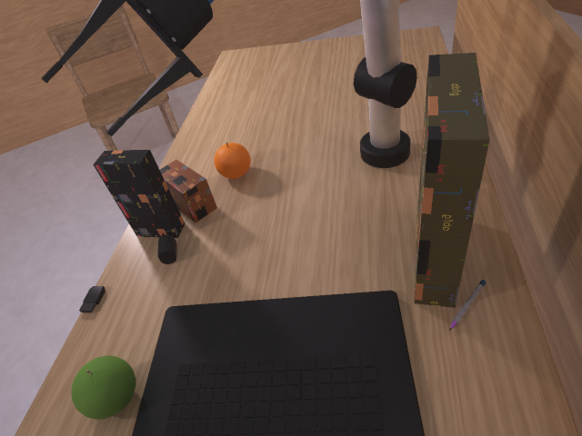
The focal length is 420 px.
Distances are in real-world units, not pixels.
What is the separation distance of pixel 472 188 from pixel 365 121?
1.815 ft

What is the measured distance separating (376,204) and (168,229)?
0.381m

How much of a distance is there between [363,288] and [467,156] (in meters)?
0.285

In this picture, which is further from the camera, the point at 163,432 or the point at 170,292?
the point at 170,292

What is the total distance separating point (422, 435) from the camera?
46.5 centimetres

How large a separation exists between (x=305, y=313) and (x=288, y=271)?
95mm

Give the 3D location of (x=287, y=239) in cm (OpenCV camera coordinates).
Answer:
(-0.6, 3.7, 72.7)

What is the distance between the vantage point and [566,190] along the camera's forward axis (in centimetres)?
57.1

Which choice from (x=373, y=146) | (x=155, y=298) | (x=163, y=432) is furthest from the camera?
(x=373, y=146)

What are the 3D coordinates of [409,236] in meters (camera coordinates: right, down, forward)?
(0.195, 0.031, 0.688)

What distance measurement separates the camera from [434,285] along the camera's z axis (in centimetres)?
55.8

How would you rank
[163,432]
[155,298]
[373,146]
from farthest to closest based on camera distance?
[373,146] → [155,298] → [163,432]

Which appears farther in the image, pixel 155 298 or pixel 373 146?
pixel 373 146

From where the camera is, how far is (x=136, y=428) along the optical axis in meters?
0.520

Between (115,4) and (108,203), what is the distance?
221.9 cm

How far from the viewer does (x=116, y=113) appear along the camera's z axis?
2208mm

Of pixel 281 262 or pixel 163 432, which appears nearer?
pixel 163 432

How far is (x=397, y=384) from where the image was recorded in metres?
0.509

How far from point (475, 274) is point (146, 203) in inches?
21.29

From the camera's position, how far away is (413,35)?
4.045 ft

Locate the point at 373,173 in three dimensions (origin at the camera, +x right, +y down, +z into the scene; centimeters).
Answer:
(16.1, -8.8, 81.7)

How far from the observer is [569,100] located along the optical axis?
0.553 meters

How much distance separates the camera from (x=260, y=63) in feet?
4.161
